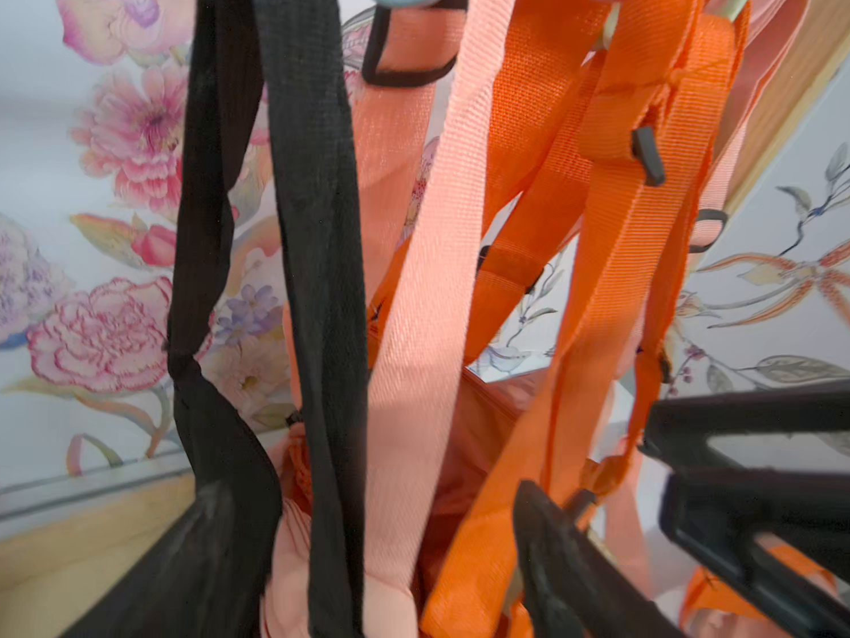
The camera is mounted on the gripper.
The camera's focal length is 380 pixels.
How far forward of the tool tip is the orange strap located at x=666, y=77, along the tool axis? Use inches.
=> Around 2.4 inches to go.
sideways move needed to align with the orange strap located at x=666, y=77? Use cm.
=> Best guess: 8.4 centimetres right.
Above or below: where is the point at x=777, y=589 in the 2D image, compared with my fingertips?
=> The point at x=777, y=589 appears below the fingertips in the 2D image.
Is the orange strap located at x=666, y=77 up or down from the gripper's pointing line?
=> Go up.
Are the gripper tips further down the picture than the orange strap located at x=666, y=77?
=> Yes.
